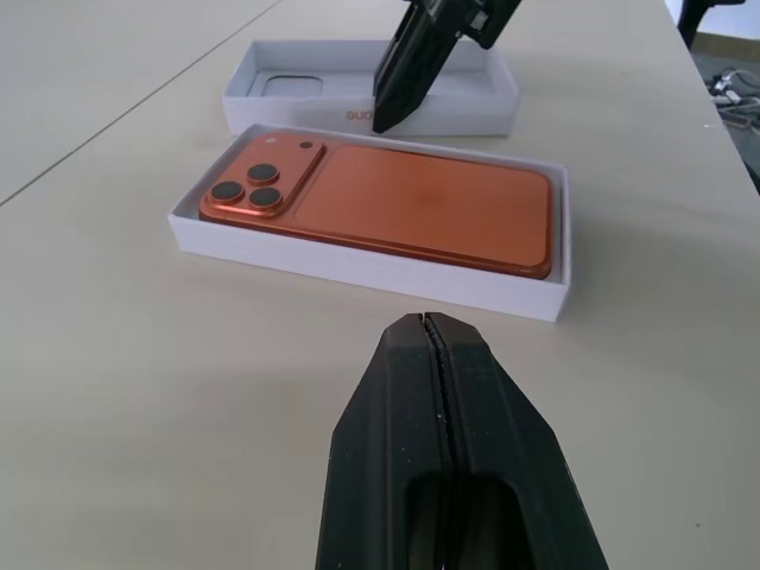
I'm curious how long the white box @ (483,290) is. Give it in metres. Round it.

about 0.17 m

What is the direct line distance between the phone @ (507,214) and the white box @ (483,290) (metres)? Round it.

about 0.04 m

